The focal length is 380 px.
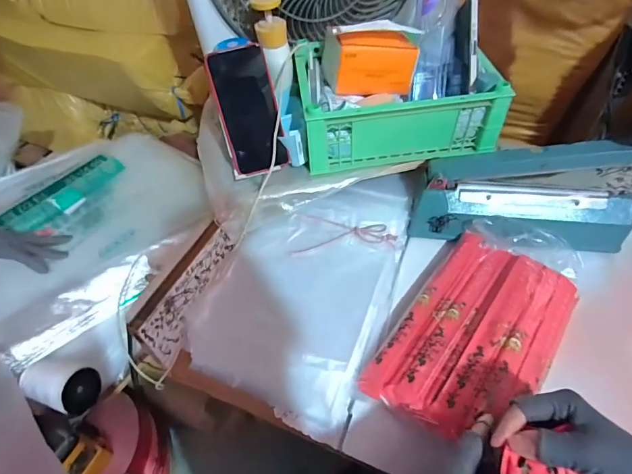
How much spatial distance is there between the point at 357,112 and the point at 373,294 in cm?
24.3

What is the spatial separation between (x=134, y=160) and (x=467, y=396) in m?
0.81

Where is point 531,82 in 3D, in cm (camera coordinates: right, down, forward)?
(51.4, -36.8, 91.9)

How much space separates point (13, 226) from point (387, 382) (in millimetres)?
804

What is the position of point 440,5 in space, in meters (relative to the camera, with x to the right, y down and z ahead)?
(0.182, -0.338, 0.560)

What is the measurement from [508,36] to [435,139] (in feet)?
1.62

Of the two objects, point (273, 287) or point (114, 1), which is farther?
point (114, 1)

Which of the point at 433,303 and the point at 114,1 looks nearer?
the point at 433,303

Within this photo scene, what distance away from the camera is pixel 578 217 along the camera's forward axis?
0.55 meters

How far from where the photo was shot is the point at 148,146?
0.90 metres

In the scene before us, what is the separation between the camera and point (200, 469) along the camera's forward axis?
85.3 centimetres

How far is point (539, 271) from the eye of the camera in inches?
20.07

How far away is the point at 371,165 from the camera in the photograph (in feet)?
1.92

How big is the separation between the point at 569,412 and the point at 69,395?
0.62m

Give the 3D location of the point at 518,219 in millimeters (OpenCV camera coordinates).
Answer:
(285, -24, 543)

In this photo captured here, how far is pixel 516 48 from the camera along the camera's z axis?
2.875 feet

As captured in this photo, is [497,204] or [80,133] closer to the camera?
[497,204]

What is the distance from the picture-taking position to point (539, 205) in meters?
0.55

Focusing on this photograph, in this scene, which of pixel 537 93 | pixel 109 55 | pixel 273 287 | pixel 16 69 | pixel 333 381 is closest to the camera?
pixel 333 381

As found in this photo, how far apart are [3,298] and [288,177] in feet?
1.82

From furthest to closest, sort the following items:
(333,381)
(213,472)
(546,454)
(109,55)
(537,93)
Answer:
1. (109,55)
2. (537,93)
3. (213,472)
4. (333,381)
5. (546,454)

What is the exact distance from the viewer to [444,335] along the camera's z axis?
46.7cm

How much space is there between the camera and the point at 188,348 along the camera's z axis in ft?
1.68
